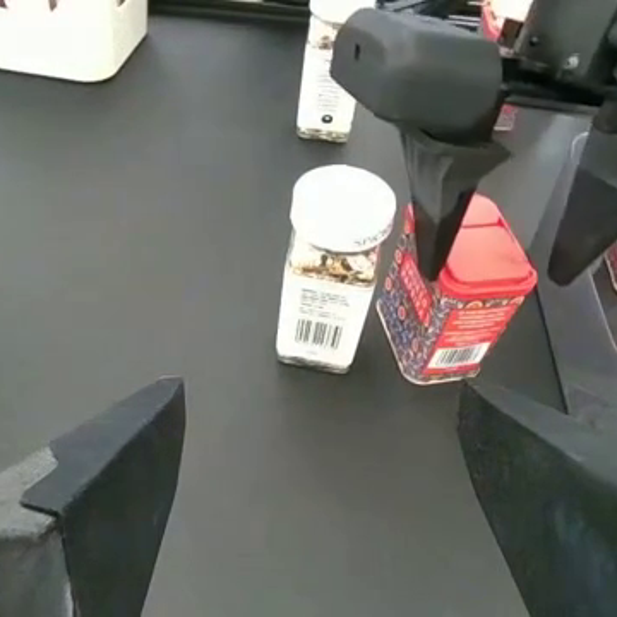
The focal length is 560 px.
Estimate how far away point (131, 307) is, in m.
0.331
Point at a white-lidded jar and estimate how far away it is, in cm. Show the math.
Location: (345, 199)
Endpoints: (287, 258), (376, 276)
Apparent span = √((376 − 287)² + (276 − 258)²) = 91 px
True span ≈ 4.1 cm
Distance = focal length × true span ÷ apparent span = 560 × 4.1 ÷ 91 = 25.2 cm
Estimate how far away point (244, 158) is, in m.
0.430
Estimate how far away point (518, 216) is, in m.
0.406
